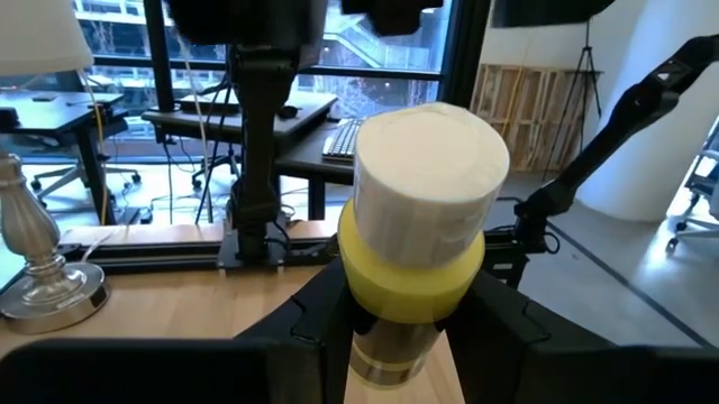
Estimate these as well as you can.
**The white cap near <430, 153> width? (Unit: cm)**
2.4 centimetres.

